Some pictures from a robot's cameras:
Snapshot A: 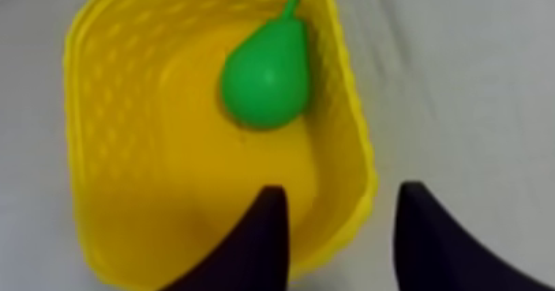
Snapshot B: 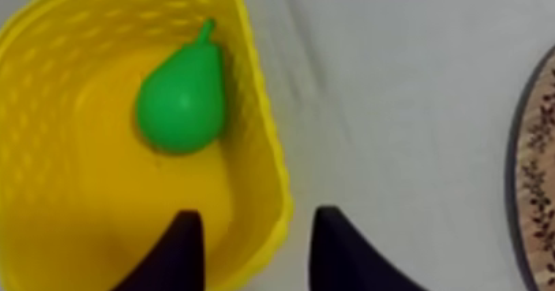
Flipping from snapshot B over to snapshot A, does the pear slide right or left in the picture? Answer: Right.
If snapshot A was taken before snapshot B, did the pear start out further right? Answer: Yes.
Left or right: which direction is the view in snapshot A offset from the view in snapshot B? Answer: Left.
